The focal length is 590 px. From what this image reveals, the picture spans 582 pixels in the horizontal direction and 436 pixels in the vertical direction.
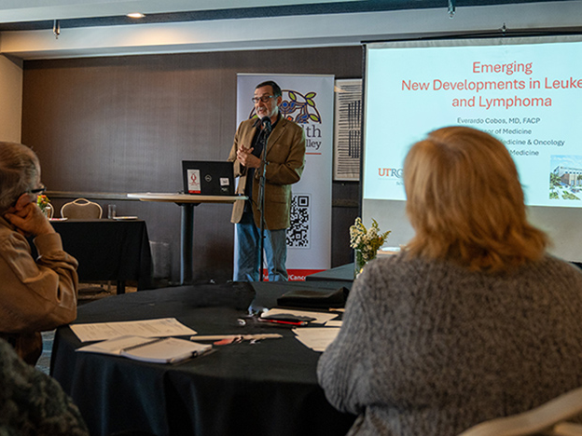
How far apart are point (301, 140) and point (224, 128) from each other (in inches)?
72.9

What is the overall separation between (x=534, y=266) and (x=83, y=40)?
6.77 metres

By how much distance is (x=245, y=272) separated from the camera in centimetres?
502

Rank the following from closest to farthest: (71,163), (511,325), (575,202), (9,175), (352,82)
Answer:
(511,325), (9,175), (575,202), (352,82), (71,163)

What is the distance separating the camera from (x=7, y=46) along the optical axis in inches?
281

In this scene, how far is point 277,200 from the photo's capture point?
193 inches

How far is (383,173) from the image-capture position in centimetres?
512

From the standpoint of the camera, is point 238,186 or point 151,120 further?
point 151,120

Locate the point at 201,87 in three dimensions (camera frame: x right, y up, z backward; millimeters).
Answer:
(-1001, 1476, -6699)

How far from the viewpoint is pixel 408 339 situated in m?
0.93

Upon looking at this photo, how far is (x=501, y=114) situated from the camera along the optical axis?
15.5 ft

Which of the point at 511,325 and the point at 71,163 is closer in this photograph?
the point at 511,325

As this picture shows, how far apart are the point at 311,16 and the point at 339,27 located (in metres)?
0.32

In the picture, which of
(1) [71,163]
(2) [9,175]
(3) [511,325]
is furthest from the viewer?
(1) [71,163]

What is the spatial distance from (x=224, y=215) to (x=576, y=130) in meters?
3.71

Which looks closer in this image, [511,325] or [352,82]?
[511,325]

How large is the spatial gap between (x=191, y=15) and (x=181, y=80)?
86 centimetres

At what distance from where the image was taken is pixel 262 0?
496cm

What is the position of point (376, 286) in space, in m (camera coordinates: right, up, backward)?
(0.14, -0.11, -0.98)

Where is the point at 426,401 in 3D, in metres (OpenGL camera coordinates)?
(0.21, -0.29, -0.91)

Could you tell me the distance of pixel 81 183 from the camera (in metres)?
7.26

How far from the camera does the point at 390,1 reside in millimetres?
5412

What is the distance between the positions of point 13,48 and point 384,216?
4.97m
